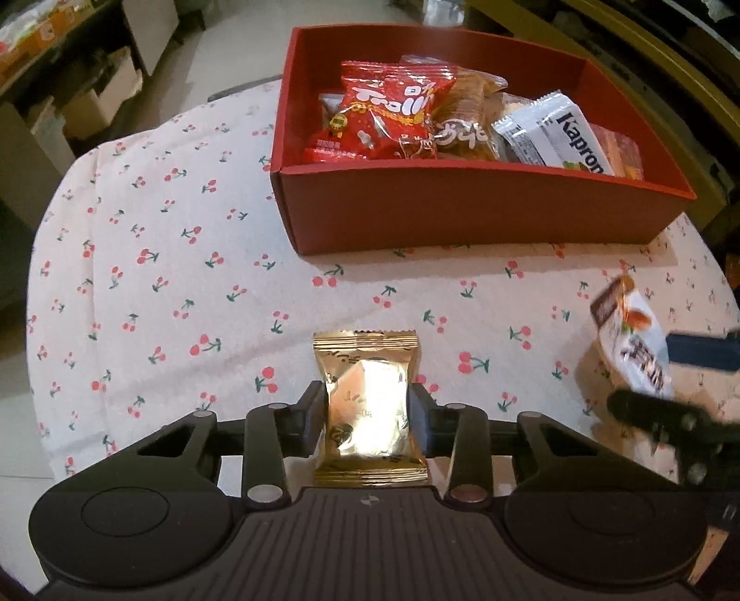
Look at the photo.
Q1. Check whether the distance from the camera to the cherry-print tablecloth at (185, 259) is below 0.1 metres. (yes/no)
A1. no

Q2. Check whether the distance from the camera to pixel (404, 480) is below 0.066 metres. (yes/no)
A2. no

Q3. Check whether the distance from the camera to the gold foil packet at (368, 407) is below 0.06 metres. (yes/no)
A3. no

